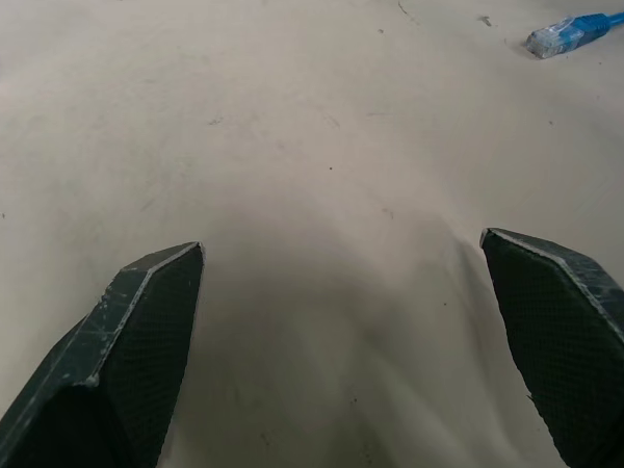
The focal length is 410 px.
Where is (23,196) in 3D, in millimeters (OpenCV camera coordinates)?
(-84, -11, 117)

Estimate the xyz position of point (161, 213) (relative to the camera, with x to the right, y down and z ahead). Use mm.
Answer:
(-43, -6, 116)

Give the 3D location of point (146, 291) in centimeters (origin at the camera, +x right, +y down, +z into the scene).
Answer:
(-2.8, 1.0, 6.9)

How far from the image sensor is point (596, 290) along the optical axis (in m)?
0.067

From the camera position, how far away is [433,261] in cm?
11.0

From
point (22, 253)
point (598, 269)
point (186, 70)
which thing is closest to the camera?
point (598, 269)

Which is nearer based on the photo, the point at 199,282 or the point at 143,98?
the point at 199,282

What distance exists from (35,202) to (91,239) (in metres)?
0.022

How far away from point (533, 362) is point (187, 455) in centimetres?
7.1

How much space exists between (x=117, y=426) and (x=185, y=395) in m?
0.030

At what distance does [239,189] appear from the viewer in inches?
4.79

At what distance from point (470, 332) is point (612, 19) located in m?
0.166

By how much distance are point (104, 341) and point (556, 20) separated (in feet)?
0.708

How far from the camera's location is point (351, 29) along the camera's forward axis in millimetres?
170

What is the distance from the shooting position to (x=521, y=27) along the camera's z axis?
0.177 meters

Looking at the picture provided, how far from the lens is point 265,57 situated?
0.156 meters

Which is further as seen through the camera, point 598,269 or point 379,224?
point 379,224

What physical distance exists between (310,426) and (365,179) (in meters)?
0.071

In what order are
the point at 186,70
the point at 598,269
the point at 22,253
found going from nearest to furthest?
the point at 598,269 < the point at 22,253 < the point at 186,70

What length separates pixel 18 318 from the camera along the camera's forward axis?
0.098m

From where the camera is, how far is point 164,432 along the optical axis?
0.241 ft

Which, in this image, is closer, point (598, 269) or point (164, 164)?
point (598, 269)

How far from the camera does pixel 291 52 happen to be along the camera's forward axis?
158 millimetres
